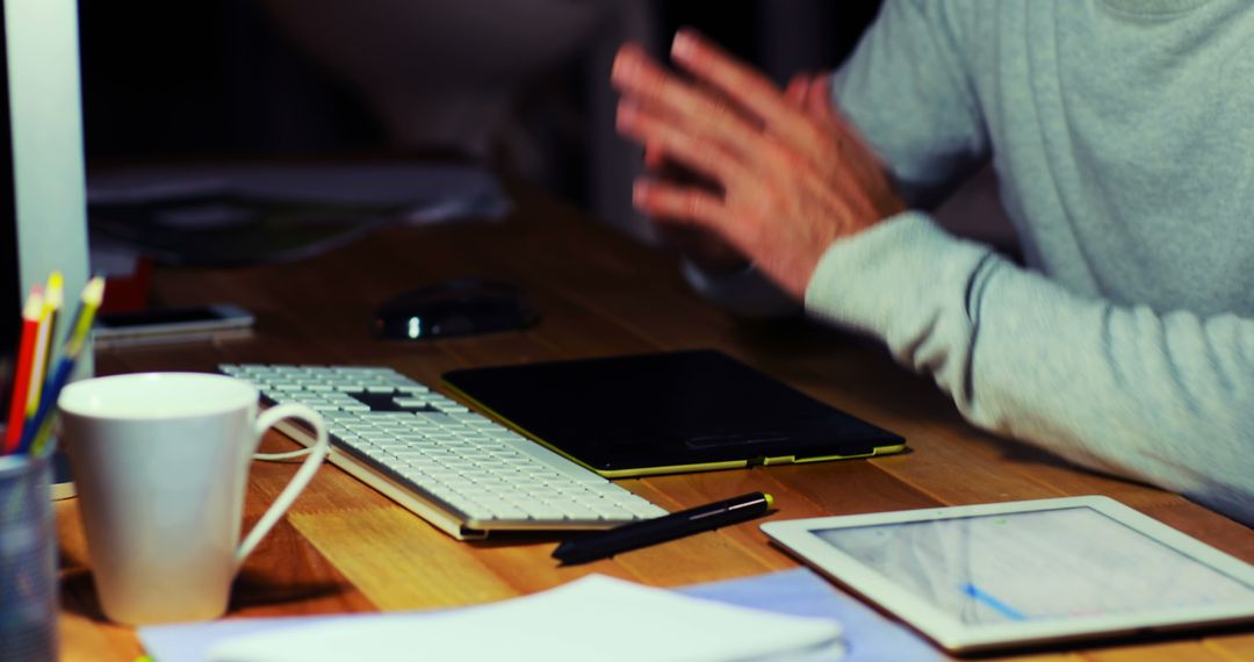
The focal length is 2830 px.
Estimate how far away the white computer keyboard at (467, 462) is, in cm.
169.7
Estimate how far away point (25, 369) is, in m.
1.406
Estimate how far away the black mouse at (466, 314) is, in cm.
214.0
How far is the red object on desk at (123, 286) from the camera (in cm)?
223.7
